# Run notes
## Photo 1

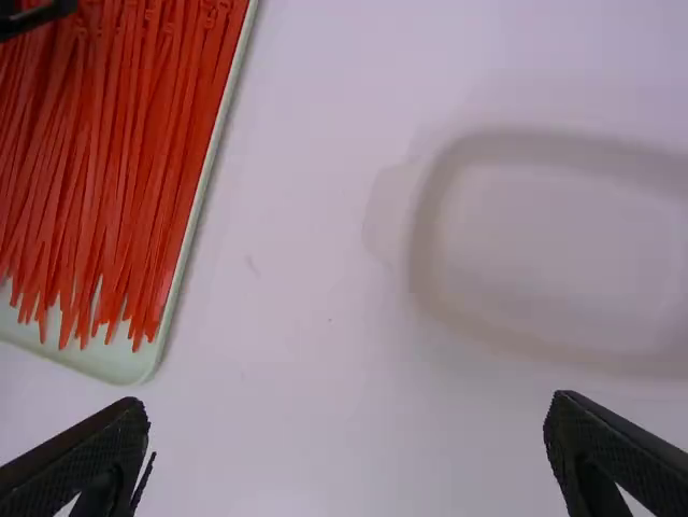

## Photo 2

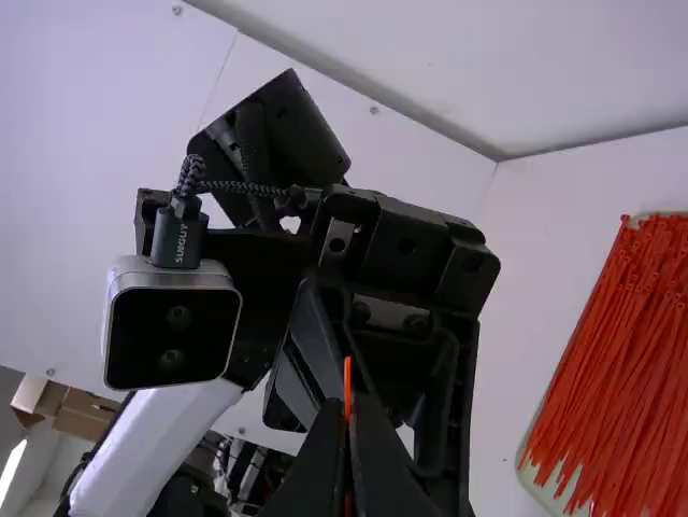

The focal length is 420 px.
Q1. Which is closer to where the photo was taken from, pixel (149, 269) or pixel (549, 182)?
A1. pixel (149, 269)

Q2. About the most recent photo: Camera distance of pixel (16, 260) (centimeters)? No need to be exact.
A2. 79

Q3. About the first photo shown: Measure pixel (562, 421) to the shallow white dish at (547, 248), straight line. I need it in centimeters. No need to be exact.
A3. 21

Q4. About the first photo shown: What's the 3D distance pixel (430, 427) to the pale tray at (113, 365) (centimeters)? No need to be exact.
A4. 25

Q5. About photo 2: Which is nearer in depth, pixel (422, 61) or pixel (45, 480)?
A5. pixel (422, 61)

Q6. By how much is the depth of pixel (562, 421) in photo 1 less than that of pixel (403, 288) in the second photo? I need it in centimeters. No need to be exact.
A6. 7

